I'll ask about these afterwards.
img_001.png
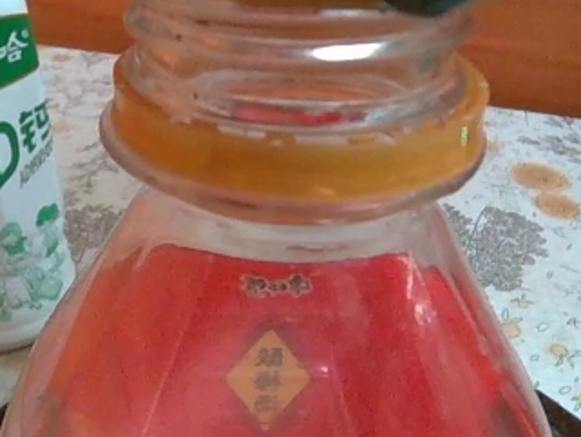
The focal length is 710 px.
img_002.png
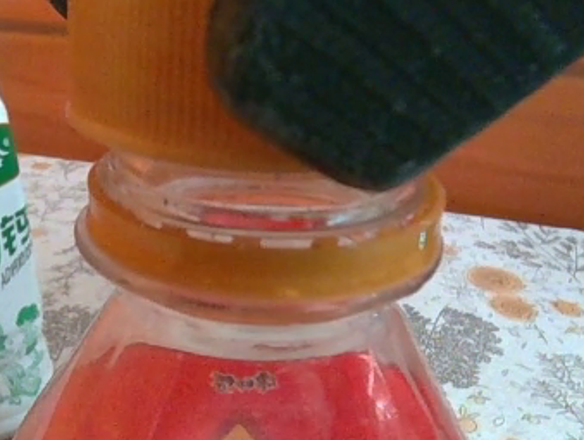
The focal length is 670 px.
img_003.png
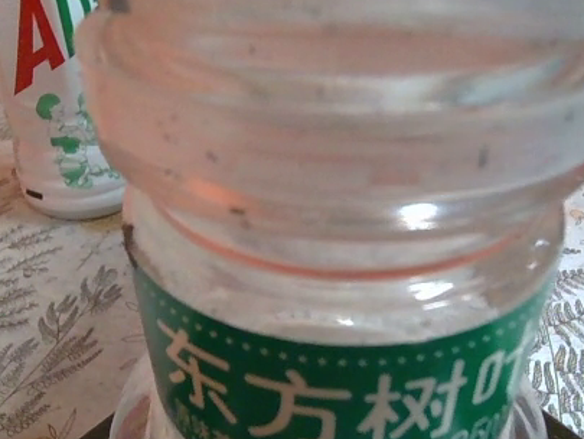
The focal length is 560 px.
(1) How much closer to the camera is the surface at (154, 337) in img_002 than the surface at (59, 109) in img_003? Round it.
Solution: 19 cm
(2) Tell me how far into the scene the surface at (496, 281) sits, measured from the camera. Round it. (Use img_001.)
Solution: 39 cm
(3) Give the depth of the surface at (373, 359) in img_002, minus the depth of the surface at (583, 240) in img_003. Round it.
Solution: -21 cm
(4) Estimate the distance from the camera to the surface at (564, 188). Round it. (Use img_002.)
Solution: 65 cm
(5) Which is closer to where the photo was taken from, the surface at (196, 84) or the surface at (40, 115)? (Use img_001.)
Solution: The surface at (196, 84)
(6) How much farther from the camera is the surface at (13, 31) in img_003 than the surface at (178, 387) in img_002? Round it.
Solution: 18 cm
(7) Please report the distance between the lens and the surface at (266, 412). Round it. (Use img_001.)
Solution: 7 cm
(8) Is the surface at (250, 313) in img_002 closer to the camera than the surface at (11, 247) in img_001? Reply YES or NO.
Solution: YES
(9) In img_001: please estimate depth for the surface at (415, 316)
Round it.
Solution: 8 cm
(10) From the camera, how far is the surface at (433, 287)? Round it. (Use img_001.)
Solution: 8 cm
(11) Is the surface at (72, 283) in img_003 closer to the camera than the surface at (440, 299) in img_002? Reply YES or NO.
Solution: YES
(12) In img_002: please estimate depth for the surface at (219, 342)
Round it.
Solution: 7 cm
